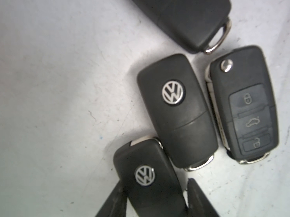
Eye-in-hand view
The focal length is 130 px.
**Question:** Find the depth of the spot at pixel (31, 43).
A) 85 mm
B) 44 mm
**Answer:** A) 85 mm

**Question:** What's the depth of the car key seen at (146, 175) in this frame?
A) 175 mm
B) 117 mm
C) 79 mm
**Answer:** C) 79 mm

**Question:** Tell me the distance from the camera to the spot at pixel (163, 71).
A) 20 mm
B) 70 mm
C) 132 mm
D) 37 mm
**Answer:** B) 70 mm

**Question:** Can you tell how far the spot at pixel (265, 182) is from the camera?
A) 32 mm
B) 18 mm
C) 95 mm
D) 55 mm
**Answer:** C) 95 mm

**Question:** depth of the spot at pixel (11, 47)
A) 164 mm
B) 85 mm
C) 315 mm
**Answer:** B) 85 mm

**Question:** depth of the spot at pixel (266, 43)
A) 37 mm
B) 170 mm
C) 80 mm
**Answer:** C) 80 mm

